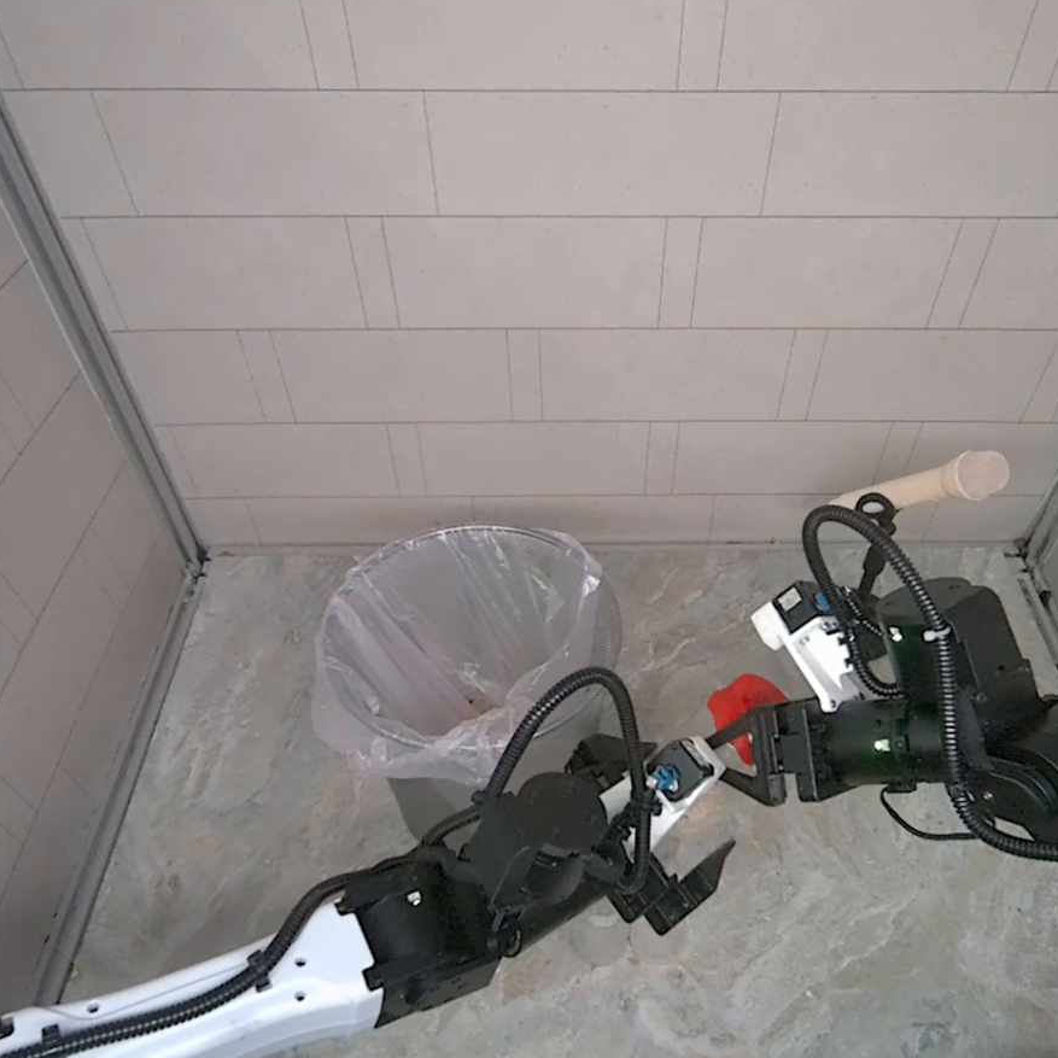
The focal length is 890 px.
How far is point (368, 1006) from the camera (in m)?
0.490
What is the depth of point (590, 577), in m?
0.816
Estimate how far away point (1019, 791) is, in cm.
46.8
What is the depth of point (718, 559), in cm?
122.3
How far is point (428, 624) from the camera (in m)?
0.893
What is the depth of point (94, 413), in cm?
104.5
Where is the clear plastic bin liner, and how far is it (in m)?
(422, 639), 0.889 m
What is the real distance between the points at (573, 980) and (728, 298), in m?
0.739
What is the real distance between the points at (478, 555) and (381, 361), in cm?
32.3
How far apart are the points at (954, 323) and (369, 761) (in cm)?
80.5
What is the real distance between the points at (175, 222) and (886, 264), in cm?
74.9
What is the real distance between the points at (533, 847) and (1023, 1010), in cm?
61.5
